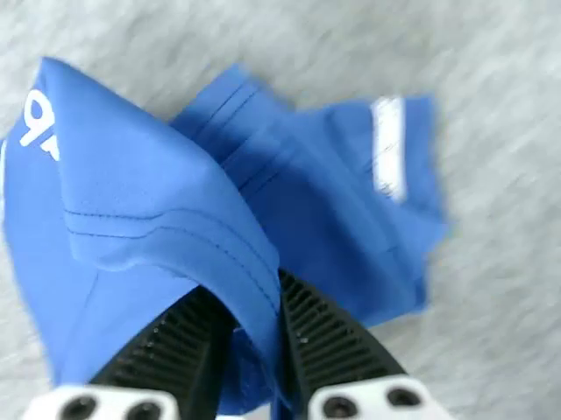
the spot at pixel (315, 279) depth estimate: 0.176 meters.
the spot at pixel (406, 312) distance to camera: 0.180 meters.
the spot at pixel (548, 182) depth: 0.194 meters.
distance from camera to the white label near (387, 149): 0.174 meters.
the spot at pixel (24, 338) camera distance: 0.193 meters.
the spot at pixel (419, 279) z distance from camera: 0.179 meters.
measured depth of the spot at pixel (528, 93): 0.187 meters.
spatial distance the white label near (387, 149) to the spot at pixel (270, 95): 0.056 meters.
